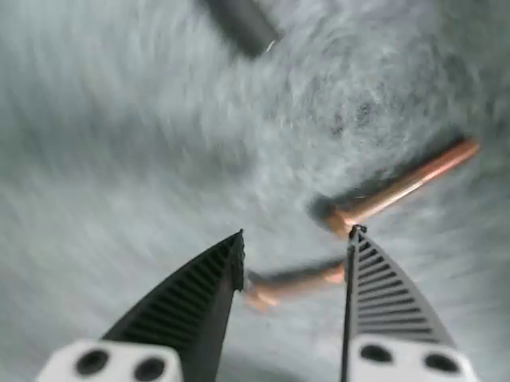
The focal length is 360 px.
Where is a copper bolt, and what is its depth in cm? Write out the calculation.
Location: (340, 222)
Endpoints: (332, 229), (470, 139)
Size in pixels = √((470 - 332)² + (229 - 139)²) = 165 px
True size ≈ 7.4 cm
Distance from the camera = focal length × true size / size in pixels = 360 × 7.4 / 165 = 16.1 cm
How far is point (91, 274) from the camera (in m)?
0.203
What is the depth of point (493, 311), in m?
0.194
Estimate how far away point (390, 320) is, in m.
0.084
